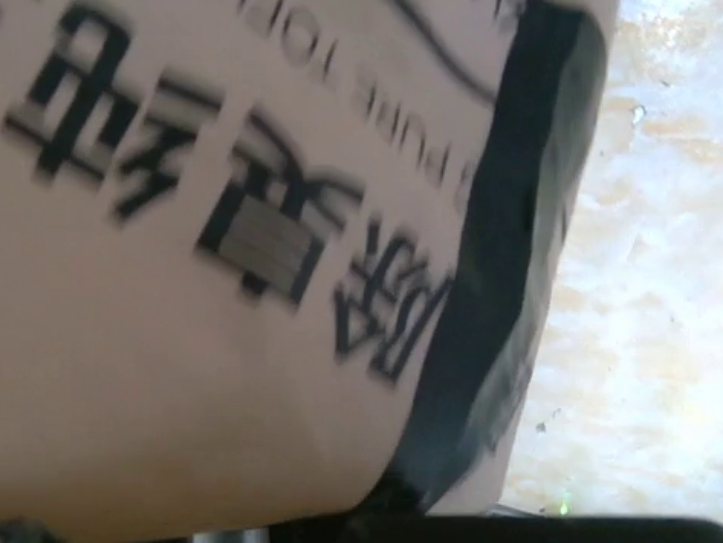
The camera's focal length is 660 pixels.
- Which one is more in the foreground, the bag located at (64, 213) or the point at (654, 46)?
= bag located at (64, 213)
